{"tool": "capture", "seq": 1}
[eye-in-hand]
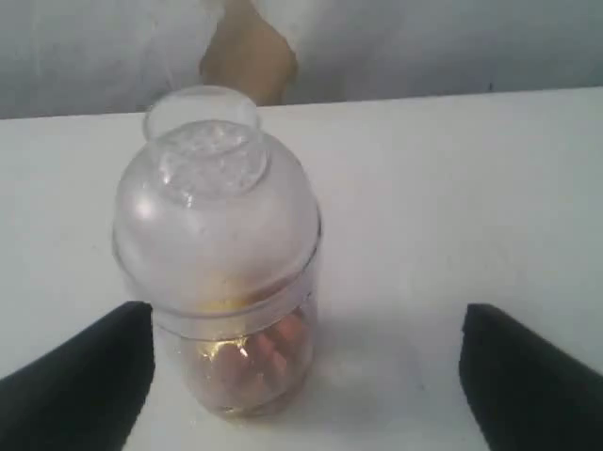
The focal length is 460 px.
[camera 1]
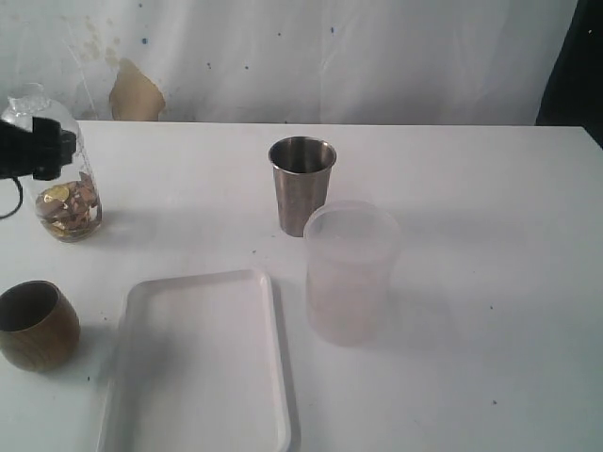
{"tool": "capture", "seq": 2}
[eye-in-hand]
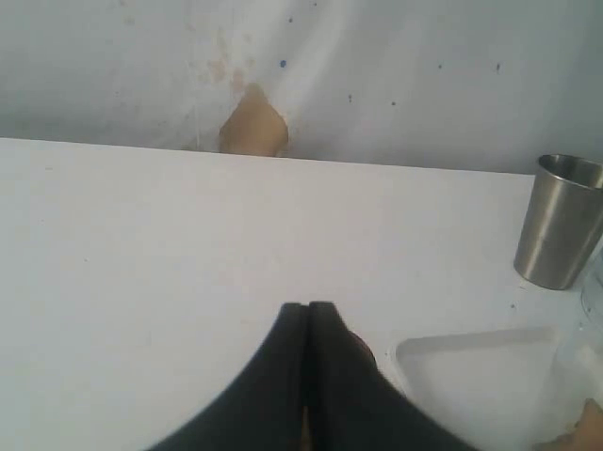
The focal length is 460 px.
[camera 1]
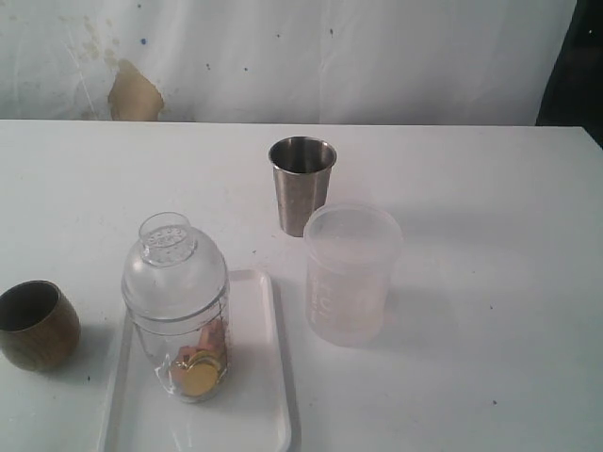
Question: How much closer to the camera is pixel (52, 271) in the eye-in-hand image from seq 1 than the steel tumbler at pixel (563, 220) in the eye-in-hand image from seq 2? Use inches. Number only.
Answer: 2.4

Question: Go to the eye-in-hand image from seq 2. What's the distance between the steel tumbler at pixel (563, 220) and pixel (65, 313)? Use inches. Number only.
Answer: 17.8

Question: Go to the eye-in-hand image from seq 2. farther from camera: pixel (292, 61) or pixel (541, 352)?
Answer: pixel (292, 61)

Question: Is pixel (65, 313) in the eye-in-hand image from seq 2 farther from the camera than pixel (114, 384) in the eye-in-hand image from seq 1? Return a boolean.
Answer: true

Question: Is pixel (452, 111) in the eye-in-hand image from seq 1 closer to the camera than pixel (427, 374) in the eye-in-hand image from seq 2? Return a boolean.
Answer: false

